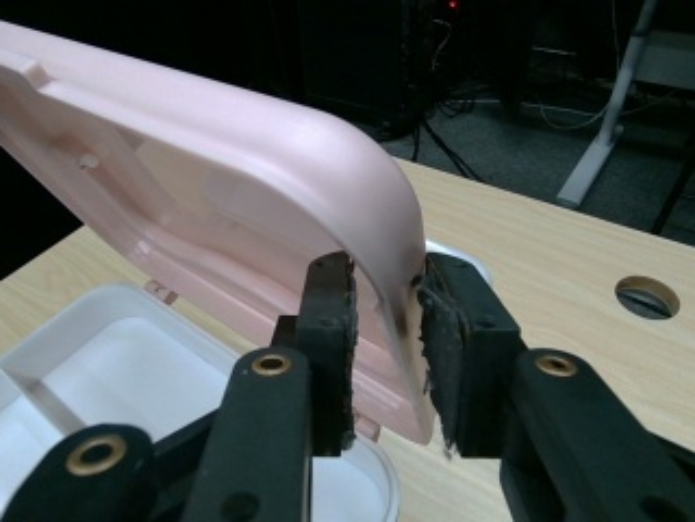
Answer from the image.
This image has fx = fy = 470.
<question>Determine whether the point at (615, 246) is located at a distance greater than 2ft from the camera.</question>
<answer>nope</answer>
<question>What distance separates the point at (257, 70) from the point at (552, 157)? Answer in feet.</question>
<answer>3.4</answer>
<question>Is the point at (630, 288) less than 3ft from the camera?</question>
<answer>yep</answer>
<question>The point at (207, 501) nearer to the lens than the point at (316, 107)?</question>
<answer>yep</answer>
<question>Give the depth of the point at (257, 70) relative to the camera. Answer in feet.</question>
<answer>5.0</answer>
